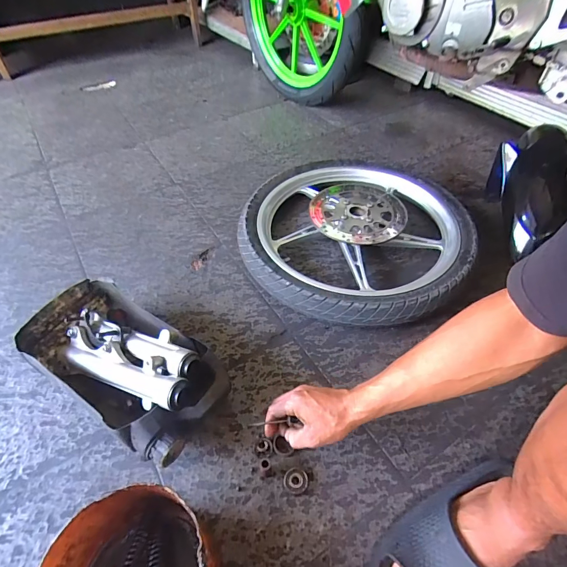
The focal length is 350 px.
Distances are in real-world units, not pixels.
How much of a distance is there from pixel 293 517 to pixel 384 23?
39.52 inches

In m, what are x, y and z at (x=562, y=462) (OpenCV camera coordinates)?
(0.182, 0.117, 0.228)

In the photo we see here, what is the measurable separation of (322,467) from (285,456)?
0.188 ft

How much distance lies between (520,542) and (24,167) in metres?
1.371

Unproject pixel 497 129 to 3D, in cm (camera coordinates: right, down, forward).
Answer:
(69.6, -50.2, 113.6)

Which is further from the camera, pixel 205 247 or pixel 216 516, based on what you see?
pixel 205 247

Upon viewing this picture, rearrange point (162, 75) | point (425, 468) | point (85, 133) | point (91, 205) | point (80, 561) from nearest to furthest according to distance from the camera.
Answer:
point (80, 561)
point (425, 468)
point (91, 205)
point (85, 133)
point (162, 75)

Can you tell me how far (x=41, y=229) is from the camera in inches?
34.01

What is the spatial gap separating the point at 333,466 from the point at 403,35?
0.889m

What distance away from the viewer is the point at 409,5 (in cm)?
74.3

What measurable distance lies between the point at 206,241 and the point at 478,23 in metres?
0.723

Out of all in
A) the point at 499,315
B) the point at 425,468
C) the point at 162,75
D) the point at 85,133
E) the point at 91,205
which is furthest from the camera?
the point at 162,75

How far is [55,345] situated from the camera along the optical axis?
62.7cm

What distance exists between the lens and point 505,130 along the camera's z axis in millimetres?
1126

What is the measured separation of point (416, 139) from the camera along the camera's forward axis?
113.5 cm

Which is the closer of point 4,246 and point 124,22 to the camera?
point 4,246

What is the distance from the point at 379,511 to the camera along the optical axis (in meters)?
0.481

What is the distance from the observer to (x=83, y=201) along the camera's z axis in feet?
3.076

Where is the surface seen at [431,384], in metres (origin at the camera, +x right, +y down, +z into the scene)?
(0.177, 0.121, 0.417)

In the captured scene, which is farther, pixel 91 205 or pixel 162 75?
pixel 162 75

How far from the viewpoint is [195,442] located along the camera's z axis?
54.3 cm

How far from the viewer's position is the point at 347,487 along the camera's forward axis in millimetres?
501

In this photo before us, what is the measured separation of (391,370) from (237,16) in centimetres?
191.3
